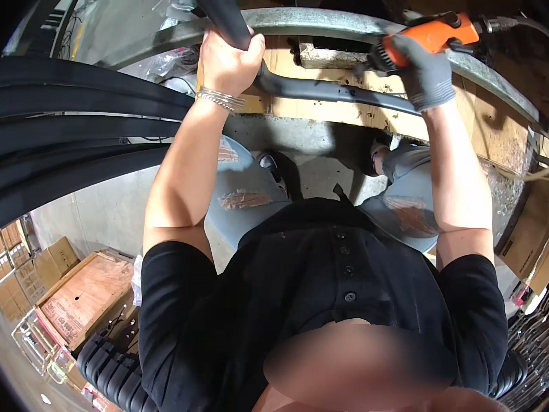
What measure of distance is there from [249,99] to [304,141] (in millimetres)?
302

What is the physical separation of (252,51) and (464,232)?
0.348 meters

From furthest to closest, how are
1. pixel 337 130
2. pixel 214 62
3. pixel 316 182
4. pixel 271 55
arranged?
pixel 316 182 → pixel 337 130 → pixel 271 55 → pixel 214 62

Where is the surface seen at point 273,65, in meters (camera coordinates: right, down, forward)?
(-0.007, -0.310, 0.393)

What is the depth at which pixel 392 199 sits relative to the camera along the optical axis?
14.03 inches

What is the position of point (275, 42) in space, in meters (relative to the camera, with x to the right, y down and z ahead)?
(-0.003, -0.364, 0.369)

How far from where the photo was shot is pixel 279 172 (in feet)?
2.276

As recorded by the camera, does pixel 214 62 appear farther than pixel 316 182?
No

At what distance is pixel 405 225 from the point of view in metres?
0.322

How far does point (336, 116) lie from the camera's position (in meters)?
0.412

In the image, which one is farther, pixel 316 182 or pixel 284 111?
pixel 316 182

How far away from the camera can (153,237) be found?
22.2cm

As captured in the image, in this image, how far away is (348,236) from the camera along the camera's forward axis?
0.211 meters

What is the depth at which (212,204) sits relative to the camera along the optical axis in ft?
1.312

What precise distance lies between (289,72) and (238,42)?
0.245m

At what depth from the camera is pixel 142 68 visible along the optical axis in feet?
2.075

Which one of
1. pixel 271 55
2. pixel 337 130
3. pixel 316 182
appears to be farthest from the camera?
pixel 316 182

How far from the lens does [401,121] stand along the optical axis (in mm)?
386

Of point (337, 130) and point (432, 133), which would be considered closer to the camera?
point (432, 133)

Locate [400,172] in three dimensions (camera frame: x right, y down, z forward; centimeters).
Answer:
(24.8, -6.7, 36.2)

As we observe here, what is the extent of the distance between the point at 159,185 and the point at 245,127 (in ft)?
1.803

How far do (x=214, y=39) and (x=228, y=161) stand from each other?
24.8 cm

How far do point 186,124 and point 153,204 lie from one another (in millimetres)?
102
